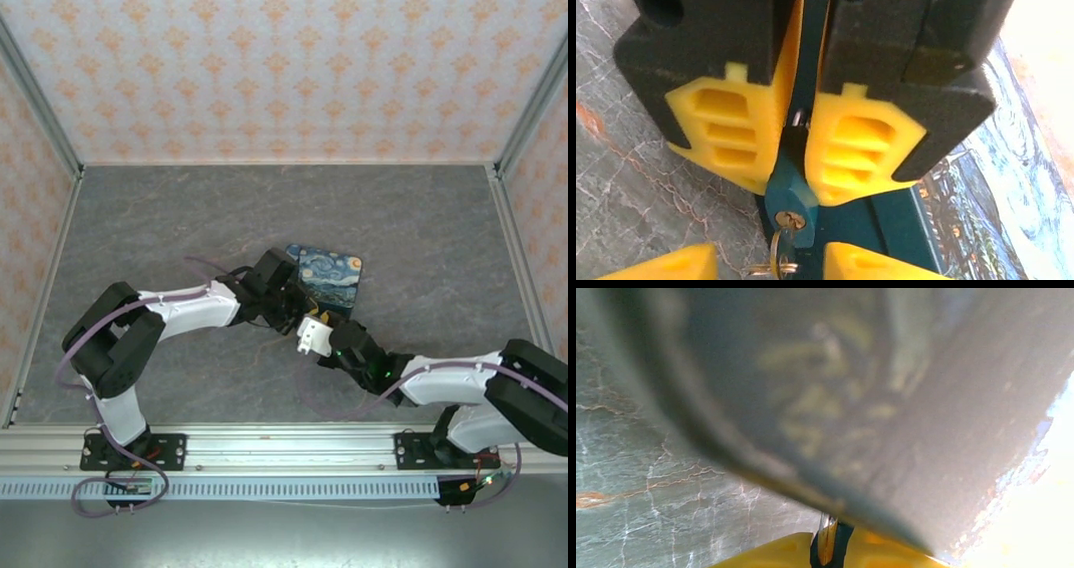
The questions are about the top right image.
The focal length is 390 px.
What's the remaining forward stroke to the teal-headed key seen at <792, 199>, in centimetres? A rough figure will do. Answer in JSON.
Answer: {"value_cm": 1}
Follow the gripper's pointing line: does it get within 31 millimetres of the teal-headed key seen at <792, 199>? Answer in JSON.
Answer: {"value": true}
